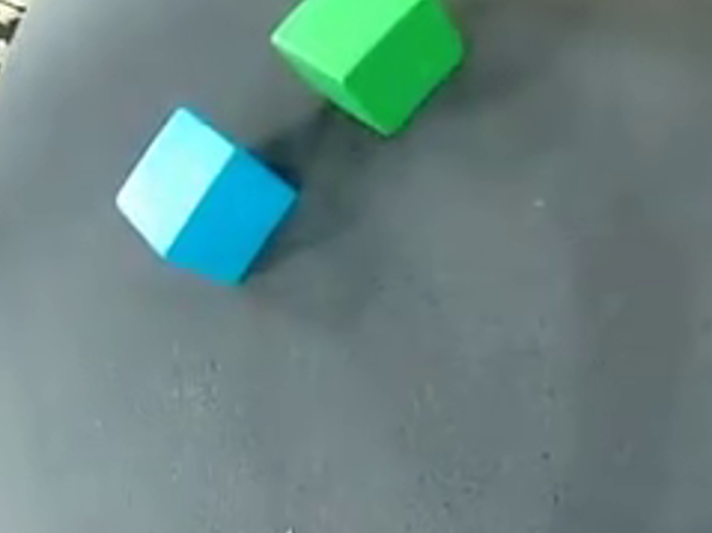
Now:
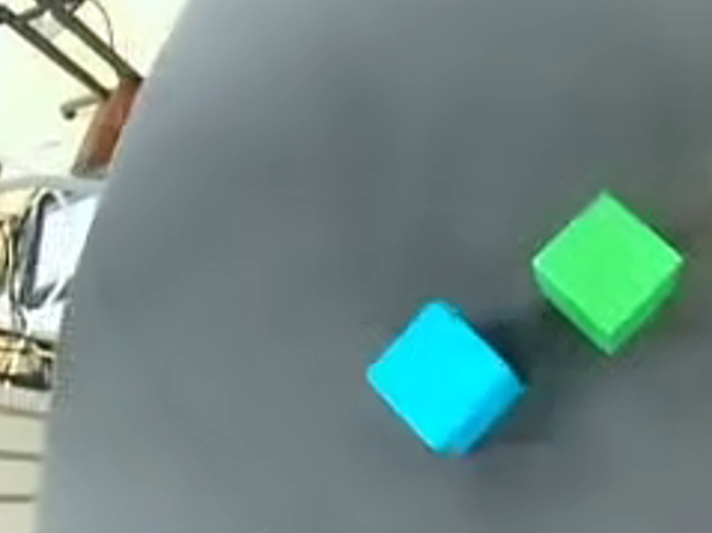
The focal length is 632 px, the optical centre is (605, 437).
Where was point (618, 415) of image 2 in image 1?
[398, 203]
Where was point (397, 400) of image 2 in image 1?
[141, 221]
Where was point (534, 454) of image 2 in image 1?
[306, 269]
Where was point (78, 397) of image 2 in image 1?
out of view
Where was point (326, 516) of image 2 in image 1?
[120, 393]
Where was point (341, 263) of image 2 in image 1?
[140, 131]
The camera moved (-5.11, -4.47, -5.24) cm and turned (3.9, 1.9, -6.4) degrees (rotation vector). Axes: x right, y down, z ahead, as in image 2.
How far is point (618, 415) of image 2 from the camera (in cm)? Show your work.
Match in image 1: (398, 203)
Lens distortion: too large to triangulate
Estimated depth ≈ 19.0 cm
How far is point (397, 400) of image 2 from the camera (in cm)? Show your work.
Match in image 1: (141, 221)
Lens distortion: too large to triangulate
Estimated depth ≈ 16.2 cm
